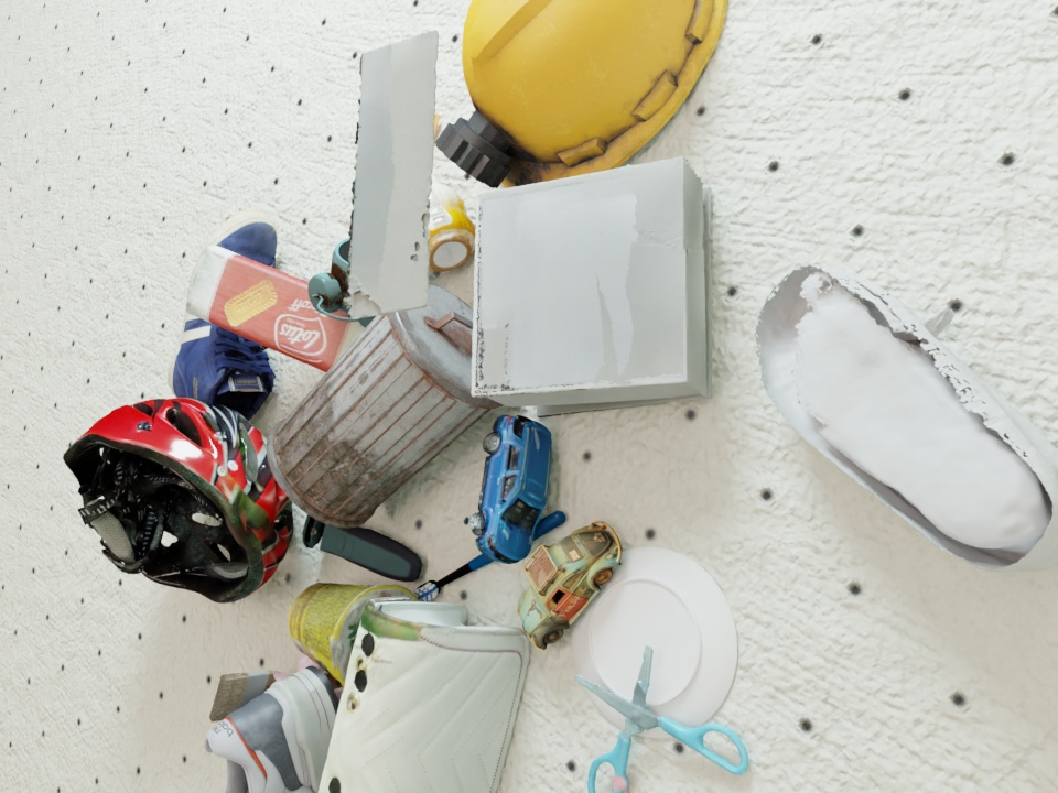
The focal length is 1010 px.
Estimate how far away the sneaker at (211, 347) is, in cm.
108.3
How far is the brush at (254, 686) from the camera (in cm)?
89.4
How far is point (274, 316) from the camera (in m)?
0.979
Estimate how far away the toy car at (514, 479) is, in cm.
79.9
